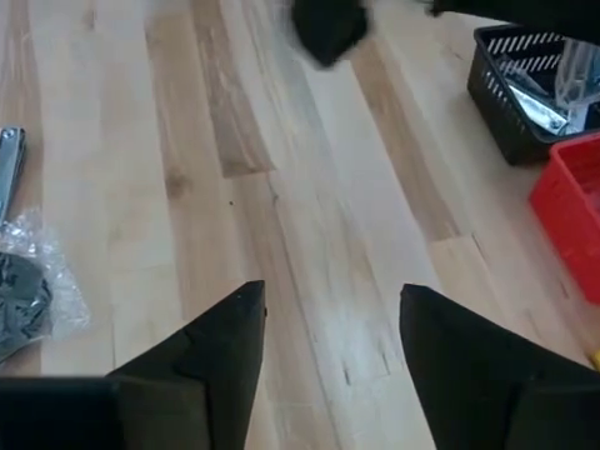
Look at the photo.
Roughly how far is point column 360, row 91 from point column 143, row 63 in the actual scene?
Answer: Approx. 192 millimetres.
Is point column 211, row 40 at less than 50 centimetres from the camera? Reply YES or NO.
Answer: YES.
